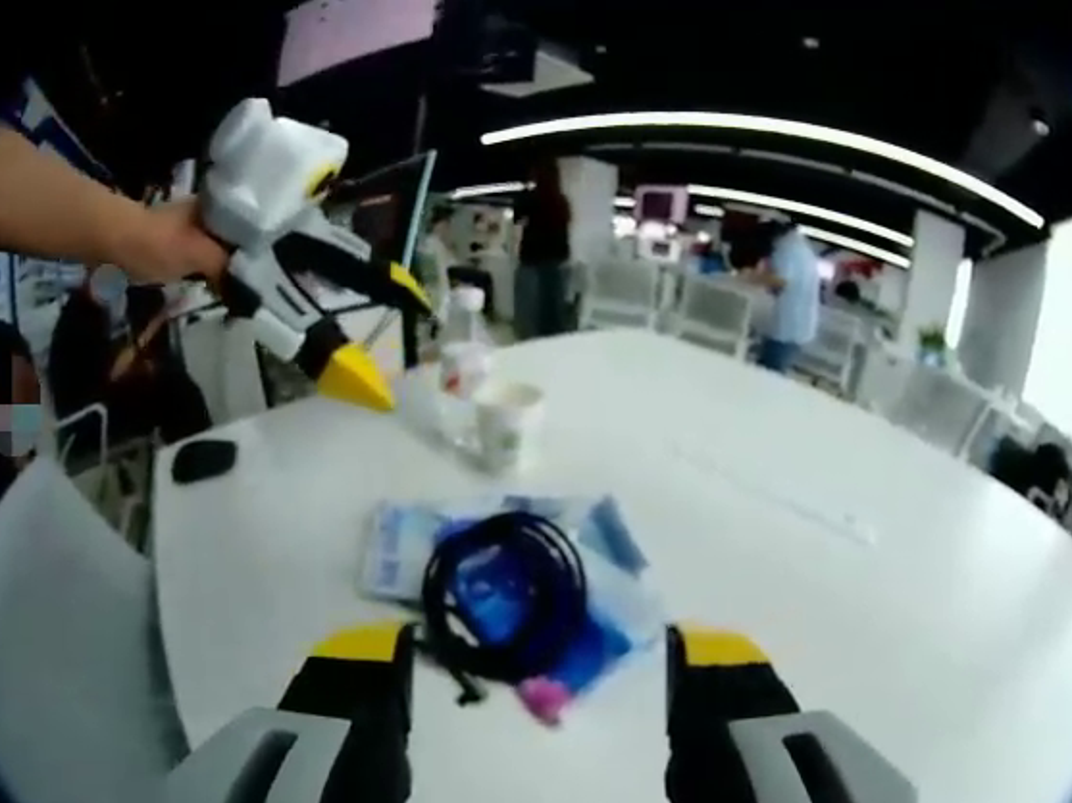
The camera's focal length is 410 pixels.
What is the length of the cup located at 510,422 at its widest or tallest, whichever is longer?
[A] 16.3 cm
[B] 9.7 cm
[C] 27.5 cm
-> B
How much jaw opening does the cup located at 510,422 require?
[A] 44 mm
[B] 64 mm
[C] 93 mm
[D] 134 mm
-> B
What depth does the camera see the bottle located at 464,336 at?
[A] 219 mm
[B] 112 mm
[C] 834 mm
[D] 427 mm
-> D
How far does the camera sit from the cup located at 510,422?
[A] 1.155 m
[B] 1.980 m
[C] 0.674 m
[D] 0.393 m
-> D
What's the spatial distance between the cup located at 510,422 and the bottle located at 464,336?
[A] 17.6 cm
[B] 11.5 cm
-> B
